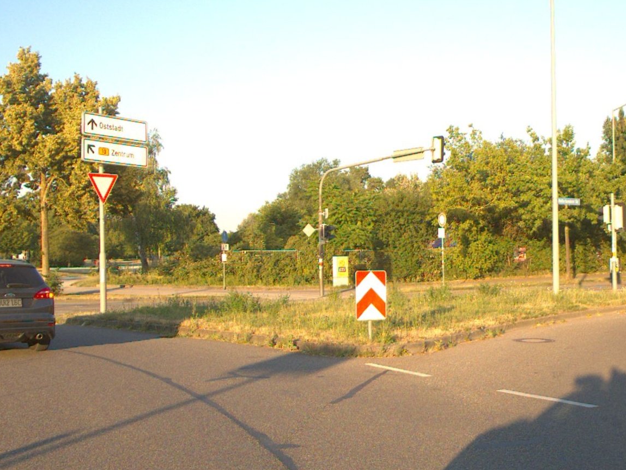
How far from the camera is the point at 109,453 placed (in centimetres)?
704

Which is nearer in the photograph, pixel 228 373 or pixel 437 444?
pixel 437 444

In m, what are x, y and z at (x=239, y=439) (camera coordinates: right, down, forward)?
(-0.61, 1.63, 7.41)

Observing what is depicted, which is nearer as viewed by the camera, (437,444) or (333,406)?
(437,444)

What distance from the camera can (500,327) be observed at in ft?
54.9

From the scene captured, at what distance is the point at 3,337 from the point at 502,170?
37.8 m

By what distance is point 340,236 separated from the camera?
1917 inches

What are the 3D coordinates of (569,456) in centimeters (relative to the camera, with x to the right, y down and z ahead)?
(196, 161, 656)

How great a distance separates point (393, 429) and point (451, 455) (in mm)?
946

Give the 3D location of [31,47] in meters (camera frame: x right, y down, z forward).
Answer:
(-12.70, -8.11, 41.26)

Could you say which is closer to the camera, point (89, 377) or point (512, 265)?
point (89, 377)

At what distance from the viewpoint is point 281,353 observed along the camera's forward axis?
45.9 feet

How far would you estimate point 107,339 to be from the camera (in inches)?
666

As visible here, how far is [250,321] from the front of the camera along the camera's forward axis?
1776 cm

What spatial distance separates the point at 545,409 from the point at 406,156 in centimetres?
2715

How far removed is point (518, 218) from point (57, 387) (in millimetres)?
43813

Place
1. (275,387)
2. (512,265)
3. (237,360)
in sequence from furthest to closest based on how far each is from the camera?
(512,265) > (237,360) > (275,387)

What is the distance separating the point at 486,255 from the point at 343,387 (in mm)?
40301

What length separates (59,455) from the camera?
693 cm

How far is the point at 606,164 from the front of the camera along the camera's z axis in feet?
158

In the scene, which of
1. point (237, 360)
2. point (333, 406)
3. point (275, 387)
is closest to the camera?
point (333, 406)

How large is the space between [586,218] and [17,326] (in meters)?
48.6

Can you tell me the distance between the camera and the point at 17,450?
7112 millimetres
